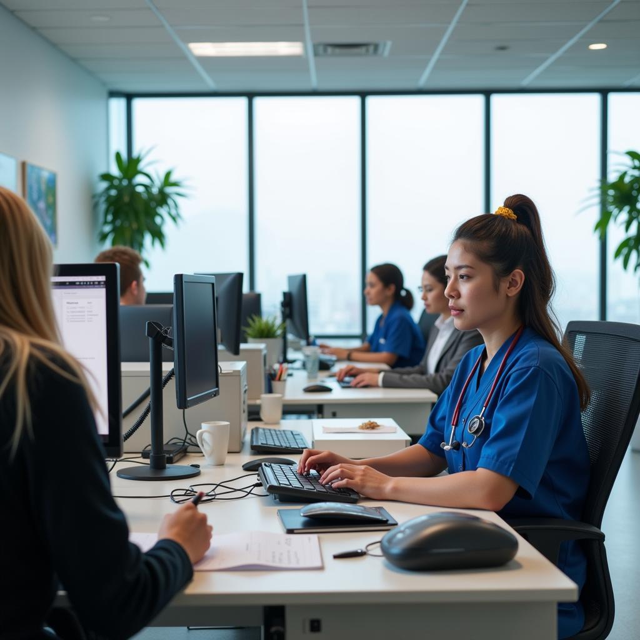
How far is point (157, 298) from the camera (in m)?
3.50
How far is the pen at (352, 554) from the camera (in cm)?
122.7
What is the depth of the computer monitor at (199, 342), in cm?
186.9
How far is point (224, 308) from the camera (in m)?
2.67
